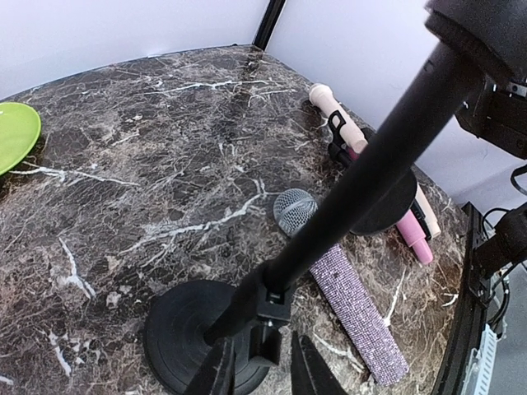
Prompt: After a 11 centimeters push forward along its pointing axis, is the end effector still shy of the green plate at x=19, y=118?
Response: Yes

Prompt: How far to the side of the end effector does the microphone at x=338, y=279 lie (centimeters)?
Response: Right by 8 centimeters

Prompt: State whether the green plate appears left or right of the gripper.
Response: Left

